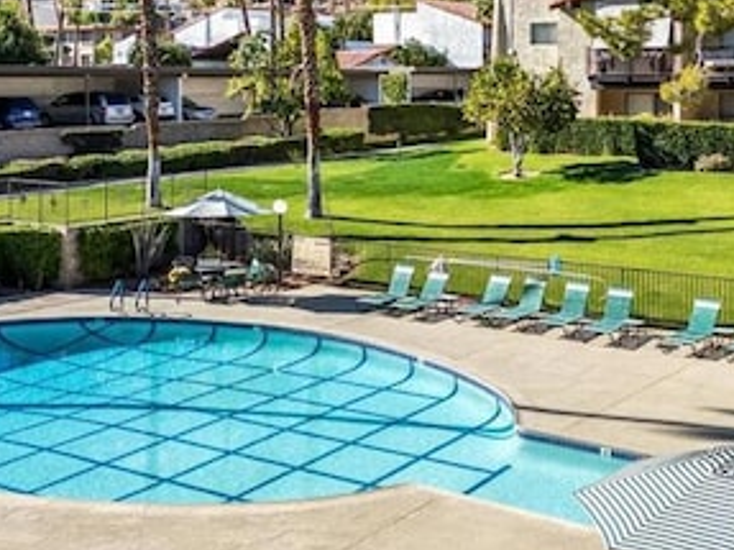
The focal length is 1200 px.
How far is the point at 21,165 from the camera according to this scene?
43116mm

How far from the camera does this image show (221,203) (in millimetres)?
26589

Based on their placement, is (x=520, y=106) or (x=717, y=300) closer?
(x=717, y=300)

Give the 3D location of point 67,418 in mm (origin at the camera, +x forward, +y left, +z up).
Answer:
(20254, 4859, -2295)

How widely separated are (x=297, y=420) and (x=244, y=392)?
2.05 meters

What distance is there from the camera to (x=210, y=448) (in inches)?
727

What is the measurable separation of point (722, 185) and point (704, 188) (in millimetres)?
618

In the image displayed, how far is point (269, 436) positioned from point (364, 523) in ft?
17.0

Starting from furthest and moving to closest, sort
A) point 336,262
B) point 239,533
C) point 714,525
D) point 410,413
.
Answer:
point 336,262
point 410,413
point 239,533
point 714,525

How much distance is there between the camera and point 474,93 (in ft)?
136

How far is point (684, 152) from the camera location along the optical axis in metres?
41.1

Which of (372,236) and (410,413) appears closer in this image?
(410,413)

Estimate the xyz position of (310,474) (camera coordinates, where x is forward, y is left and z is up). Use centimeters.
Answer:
(1710, 76, -274)

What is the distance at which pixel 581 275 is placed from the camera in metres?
25.2

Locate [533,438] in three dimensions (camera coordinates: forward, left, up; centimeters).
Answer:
(1723, -237, -230)

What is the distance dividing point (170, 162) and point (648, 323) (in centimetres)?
2700

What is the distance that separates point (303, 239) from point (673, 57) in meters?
21.7

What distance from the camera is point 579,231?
32150 mm

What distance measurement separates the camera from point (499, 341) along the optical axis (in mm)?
22822

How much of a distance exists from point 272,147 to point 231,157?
2.79 m

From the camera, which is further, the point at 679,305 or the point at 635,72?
the point at 635,72

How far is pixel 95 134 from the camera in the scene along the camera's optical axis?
1970 inches

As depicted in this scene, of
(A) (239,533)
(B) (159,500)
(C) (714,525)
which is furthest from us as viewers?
(B) (159,500)
